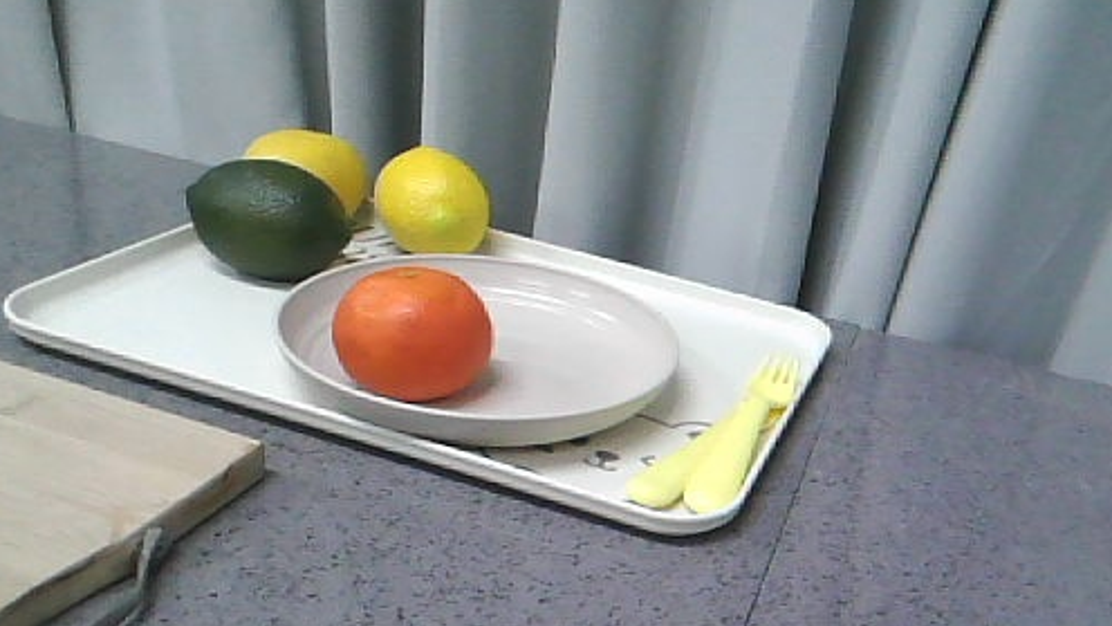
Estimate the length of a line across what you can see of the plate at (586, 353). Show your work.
Physical size ≈ 19.5 cm
Edge pixels: (278, 338), (676, 363)
Size in the image = √((676 − 278)² + (363 − 338)²) = 399 px
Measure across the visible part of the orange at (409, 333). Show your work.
Physical size ≈ 7.1 cm
Edge pixels: (332, 333), (492, 333)
Size in the image = 492 − 332 = 160 px
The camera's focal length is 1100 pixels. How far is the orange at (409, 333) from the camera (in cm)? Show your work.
Distance from the camera = focal length × physical size / size in the image = 1100 × 7.1 / 160 = 48.8 cm
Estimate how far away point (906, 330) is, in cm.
72.9
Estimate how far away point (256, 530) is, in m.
0.436
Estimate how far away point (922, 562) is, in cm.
48.6
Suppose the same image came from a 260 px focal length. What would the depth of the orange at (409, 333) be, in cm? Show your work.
Distance from the camera = focal length × physical size / size in the image = 260 × 7.1 / 160 = 11.5 cm
